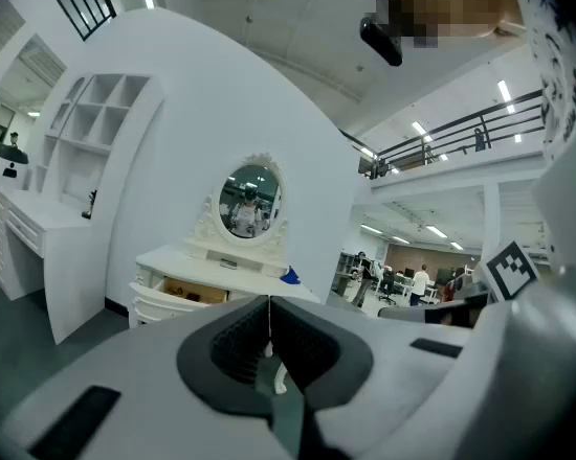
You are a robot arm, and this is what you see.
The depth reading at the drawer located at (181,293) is 667 mm.
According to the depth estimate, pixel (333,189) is 1384 mm from the camera.
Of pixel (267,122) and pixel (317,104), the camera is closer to pixel (267,122).
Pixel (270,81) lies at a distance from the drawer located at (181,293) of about 1801 mm.
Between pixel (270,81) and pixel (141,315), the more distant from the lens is pixel (270,81).
